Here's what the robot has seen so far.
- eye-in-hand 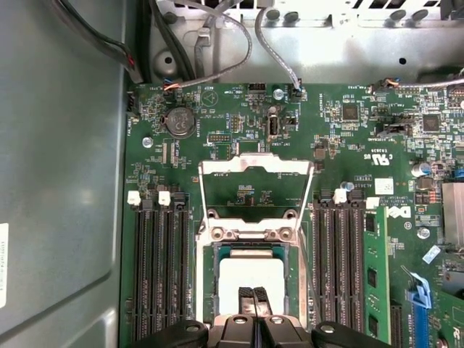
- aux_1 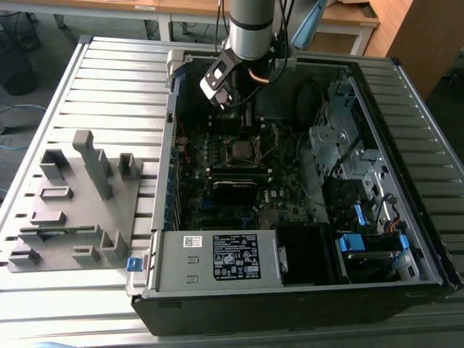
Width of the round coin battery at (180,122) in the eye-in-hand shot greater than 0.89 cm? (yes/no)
Yes
